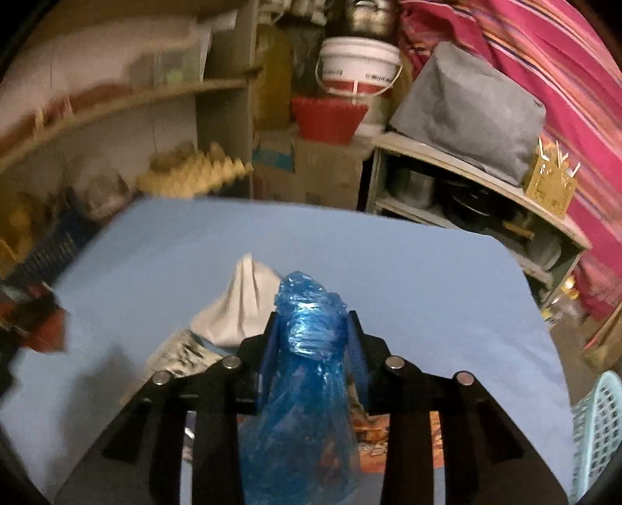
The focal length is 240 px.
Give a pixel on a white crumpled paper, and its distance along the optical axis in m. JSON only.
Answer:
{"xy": [241, 303], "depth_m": 0.185}

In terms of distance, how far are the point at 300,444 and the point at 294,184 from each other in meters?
0.65

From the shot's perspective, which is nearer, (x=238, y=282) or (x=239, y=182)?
(x=238, y=282)

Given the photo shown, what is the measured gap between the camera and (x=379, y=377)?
2.73 inches

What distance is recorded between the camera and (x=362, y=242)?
12.28 inches

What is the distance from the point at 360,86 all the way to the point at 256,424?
2.846ft

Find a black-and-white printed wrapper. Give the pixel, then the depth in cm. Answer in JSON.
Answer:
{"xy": [179, 350], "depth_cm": 16.1}

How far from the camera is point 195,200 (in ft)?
1.23

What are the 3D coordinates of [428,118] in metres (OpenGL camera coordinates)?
(0.382, 0.449, -0.626)

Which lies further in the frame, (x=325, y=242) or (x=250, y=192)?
(x=250, y=192)

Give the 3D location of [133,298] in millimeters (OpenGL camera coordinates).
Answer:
(-203, -49, -214)

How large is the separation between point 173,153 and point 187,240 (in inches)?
19.83

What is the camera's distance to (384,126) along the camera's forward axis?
76.5 cm

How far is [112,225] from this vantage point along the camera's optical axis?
0.32 m

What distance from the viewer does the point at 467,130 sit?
513mm

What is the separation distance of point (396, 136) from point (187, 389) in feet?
2.70

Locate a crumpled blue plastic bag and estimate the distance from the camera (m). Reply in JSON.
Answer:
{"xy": [307, 373], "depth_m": 0.099}

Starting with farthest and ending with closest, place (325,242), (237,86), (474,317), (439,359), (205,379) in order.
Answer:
(237,86) > (325,242) > (474,317) > (439,359) > (205,379)

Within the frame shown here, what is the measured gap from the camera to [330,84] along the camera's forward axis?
68.3 cm

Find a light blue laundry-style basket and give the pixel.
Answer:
(599,427)

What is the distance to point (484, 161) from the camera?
525 mm

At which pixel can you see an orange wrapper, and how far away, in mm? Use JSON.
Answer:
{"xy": [369, 443], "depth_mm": 113}
